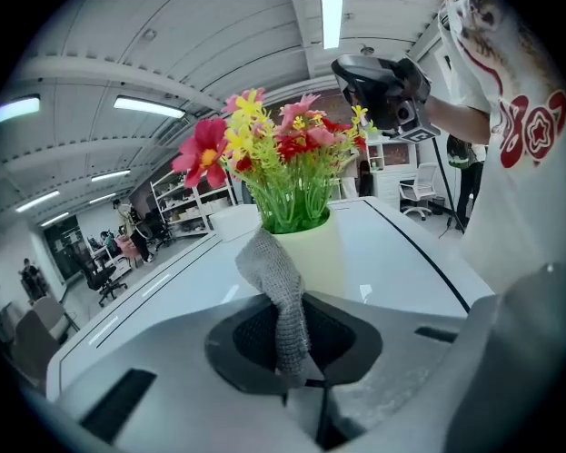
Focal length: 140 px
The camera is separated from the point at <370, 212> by 33.7 cm.
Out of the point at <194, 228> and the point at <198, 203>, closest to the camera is the point at <198, 203>.
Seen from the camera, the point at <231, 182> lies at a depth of 274.6 cm.
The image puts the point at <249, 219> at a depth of 39.0 cm.
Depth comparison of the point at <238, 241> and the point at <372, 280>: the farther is the point at <238, 241>.
